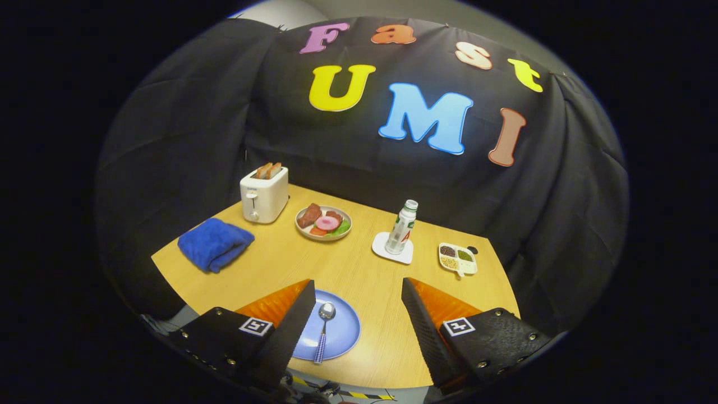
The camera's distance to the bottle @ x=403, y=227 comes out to 0.539 m.
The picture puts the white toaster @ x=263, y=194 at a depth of 0.543 m.
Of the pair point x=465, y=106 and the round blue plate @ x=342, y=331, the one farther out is point x=465, y=106.
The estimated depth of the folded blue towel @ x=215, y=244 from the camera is 0.364 m.
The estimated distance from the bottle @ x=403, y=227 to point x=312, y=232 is 0.293 m.
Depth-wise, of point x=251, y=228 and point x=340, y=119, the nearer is point x=251, y=228.
